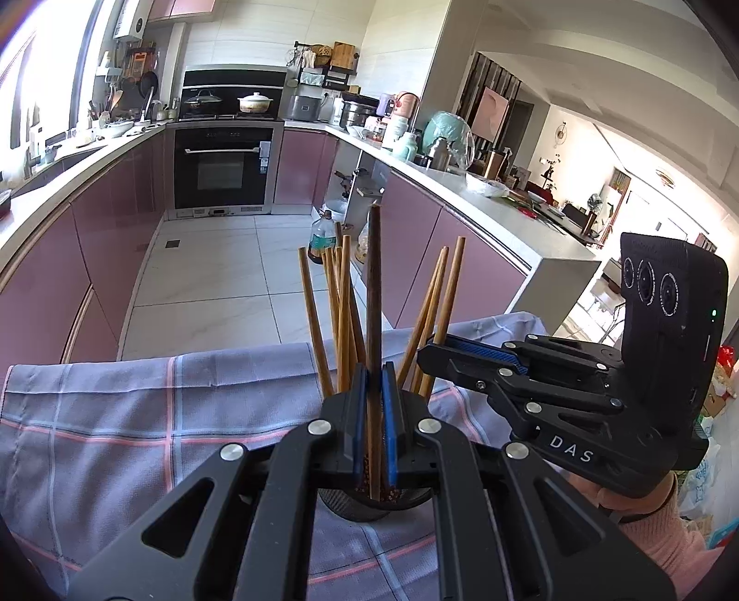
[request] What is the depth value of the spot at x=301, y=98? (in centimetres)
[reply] I'd say 171.4 cm.
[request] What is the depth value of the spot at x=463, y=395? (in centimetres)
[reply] I'd say 33.7 cm.
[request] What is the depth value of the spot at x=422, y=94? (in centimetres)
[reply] I'd say 135.0 cm.
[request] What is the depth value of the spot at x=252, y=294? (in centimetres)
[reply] I'd say 142.9 cm.
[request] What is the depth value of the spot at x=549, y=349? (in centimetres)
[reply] I'd say 15.5 cm.
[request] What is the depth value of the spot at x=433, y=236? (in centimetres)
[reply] I'd say 100.4 cm.
